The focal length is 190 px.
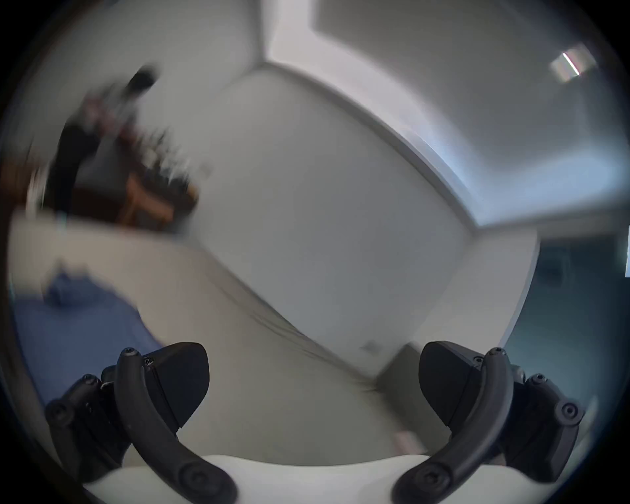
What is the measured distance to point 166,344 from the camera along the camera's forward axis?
0.431 meters

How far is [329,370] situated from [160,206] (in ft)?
5.360

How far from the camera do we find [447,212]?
5.155ft

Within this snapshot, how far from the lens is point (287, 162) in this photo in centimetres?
145.4

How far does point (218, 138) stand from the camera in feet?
4.609

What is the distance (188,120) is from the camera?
1.367 m

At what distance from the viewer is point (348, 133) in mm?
1503

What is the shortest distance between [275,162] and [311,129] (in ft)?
1.550

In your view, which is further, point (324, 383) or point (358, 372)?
point (358, 372)

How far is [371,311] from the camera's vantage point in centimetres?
148.7

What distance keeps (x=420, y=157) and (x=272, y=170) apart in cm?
135.1

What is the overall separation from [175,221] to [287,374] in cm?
155.0

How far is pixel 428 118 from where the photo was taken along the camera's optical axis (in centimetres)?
134.6

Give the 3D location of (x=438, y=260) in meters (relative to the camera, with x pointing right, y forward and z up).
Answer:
(1.177, 1.541, -0.081)

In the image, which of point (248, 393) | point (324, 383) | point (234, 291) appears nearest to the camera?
point (248, 393)

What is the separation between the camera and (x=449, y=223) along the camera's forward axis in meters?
1.567

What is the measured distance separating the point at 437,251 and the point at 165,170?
2.417m

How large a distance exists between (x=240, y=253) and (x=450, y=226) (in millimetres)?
1998

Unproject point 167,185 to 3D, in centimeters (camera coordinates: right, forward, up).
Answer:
(-106.7, 103.2, 48.0)

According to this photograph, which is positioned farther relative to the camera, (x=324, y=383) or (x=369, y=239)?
(x=369, y=239)

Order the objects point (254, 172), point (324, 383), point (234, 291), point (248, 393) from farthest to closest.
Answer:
point (254, 172), point (234, 291), point (324, 383), point (248, 393)

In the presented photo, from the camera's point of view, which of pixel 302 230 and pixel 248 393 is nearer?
pixel 248 393

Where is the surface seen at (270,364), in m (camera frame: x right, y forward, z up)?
(-0.208, 0.764, -0.529)
